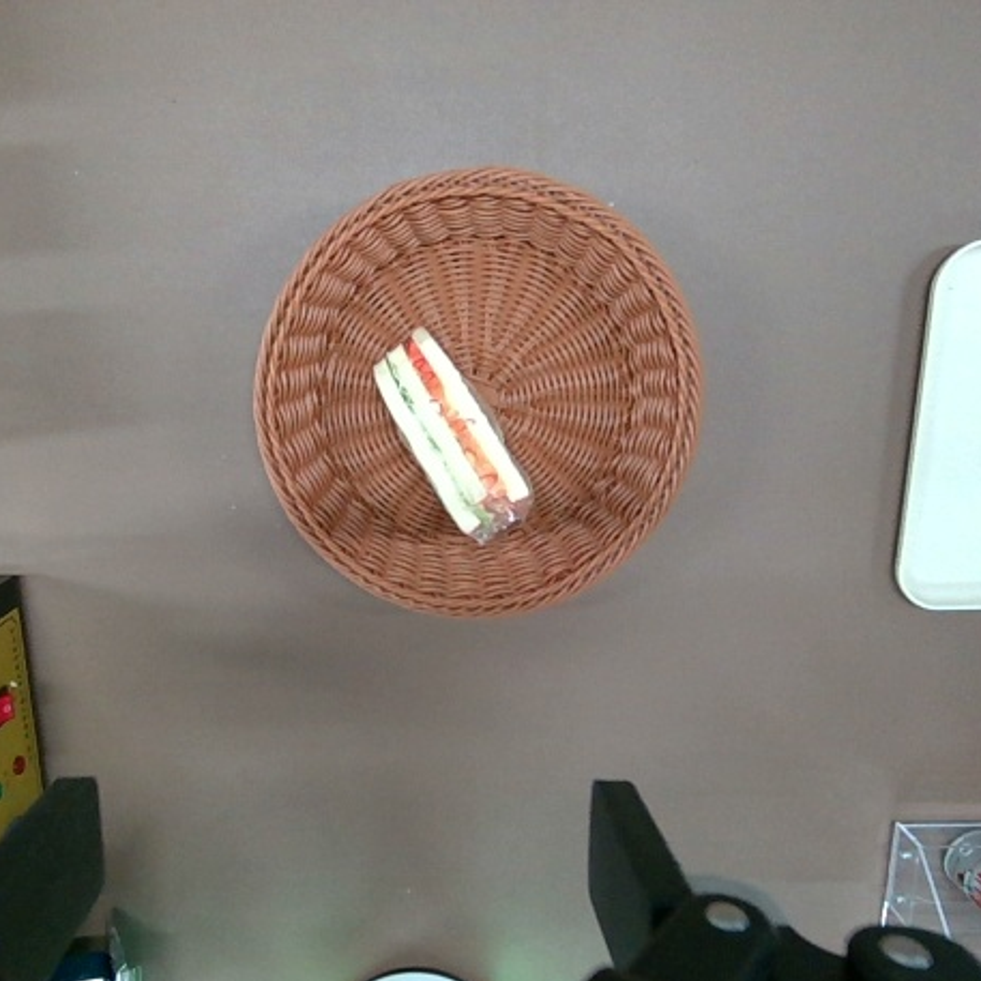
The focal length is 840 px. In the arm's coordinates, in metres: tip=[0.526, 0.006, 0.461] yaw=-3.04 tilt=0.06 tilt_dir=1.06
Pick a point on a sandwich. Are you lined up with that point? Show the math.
Sandwich: at (481, 488)
Going straight down, the gripper lands at: (413, 468)
Offset right in the picture ≈ 0.044 m
Offset up in the picture ≈ 0.004 m
Picture right, in the arm's axes = (cos(yaw), sin(yaw)) = (cos(-3.04), sin(-3.04)) = (-0.995, -0.101)
Picture up, in the arm's axes = (-sin(yaw), cos(yaw)) = (0.101, -0.995)
Move = offset right × picture right + offset up × picture up = 0.044 × (-0.995, -0.101) + 0.004 × (0.101, -0.995) = (-0.043, -0.008) m
New position = tip + move = (0.526, 0.006) + (-0.043, -0.008) = (0.483, -0.002) m
Distance to move = √((-0.043)² + (-0.008)²) = 0.044 m
Lined up (within 0.02 m)? 0.044 ≥ 0.02, so no
